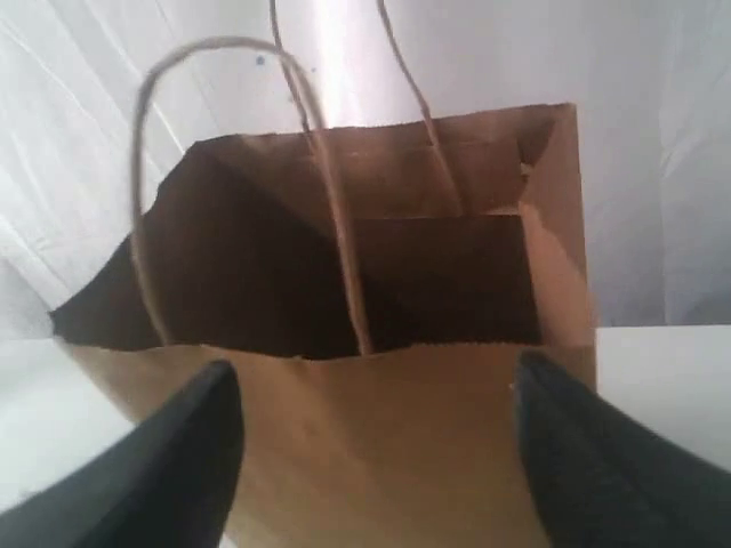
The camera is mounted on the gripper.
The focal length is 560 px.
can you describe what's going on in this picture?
an open brown paper bag with looped handles stands on a pale surface, in front of a whitish, sheet-like backdrop. two dark, blurry gripper fingers reach in from the bottom corners. the inside of the bag is in shadow.
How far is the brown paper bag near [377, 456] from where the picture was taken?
The brown paper bag near [377, 456] lies at roughly 7.9 inches from the camera.
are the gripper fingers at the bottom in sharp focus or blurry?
blurry
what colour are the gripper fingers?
dark grey or black
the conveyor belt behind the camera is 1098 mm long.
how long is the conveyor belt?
the conveyor belt is 1098 mm long.
